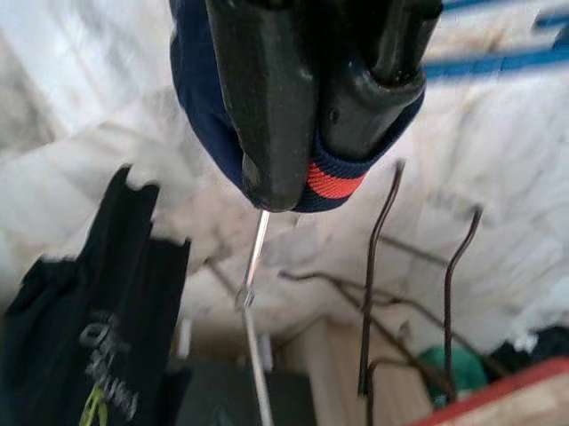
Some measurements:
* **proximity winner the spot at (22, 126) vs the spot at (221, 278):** the spot at (22, 126)
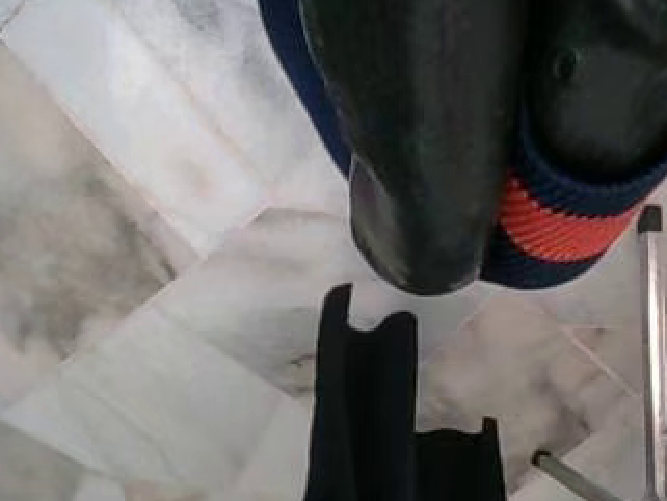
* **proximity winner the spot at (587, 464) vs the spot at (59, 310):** the spot at (59, 310)
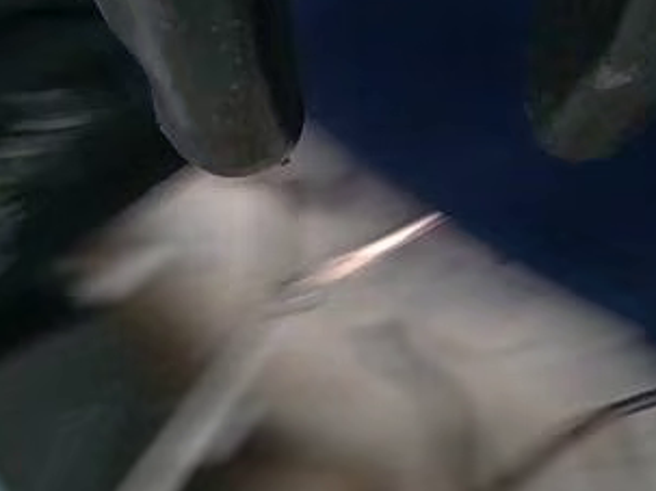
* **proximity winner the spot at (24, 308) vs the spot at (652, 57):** the spot at (652, 57)
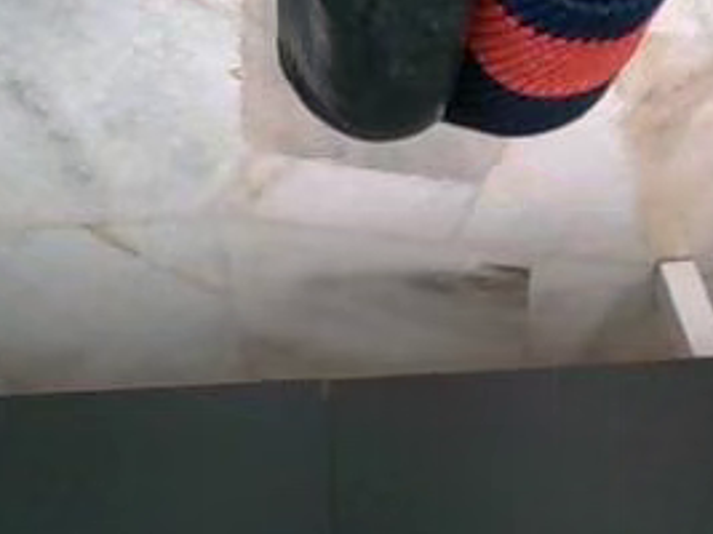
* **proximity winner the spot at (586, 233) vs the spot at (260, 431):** the spot at (260, 431)
